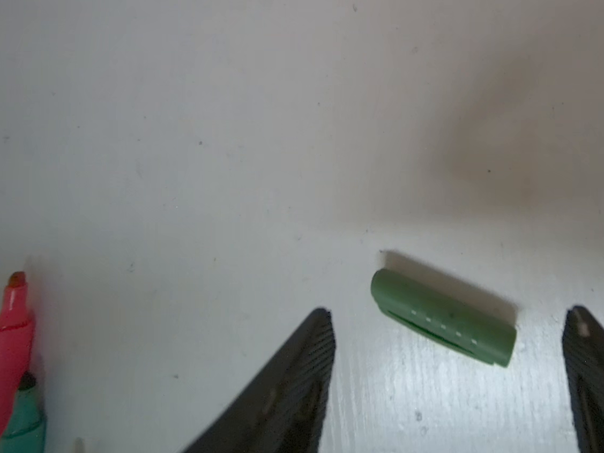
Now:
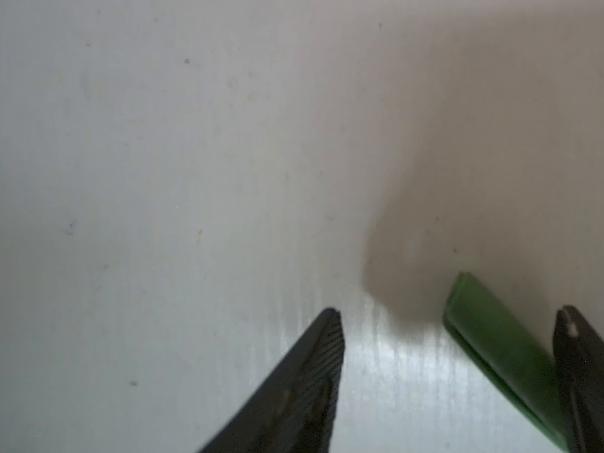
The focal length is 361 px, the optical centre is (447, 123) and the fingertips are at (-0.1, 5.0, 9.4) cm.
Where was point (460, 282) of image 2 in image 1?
[379, 273]
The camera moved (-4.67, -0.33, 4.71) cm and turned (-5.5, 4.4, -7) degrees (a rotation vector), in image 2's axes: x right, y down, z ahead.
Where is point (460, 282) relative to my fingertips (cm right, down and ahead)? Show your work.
Same point in image 1: (379, 273)
Lens distortion: small
Corrected for the turn = (379, 273) rotated by (5.5, -4.4, 7) degrees = (337, 226)
Shift in x = 337 - 460 = -123 px
Pixels from centre = 337 - 447 = -110 px
Depth = (focal length · move right - pixels from centre · move ahead) / shift = (361 · (-4.67) - (-110) · 4.71) / (-123) = (-1685.87 - (-518.1)) / (-123) = -1167.77 / (-123) = 9.5 cm
Right of the camera ≈ 0.3 cm
Down from the camera ≈ 3.9 cm
Offset = (right, down, depth) - fingertips = (0.3, 3.9, 9.5) - (-0.1, 5.0, 9.4) = (0.4, -1.1, 0.1) cm
Between the fingers? maybe
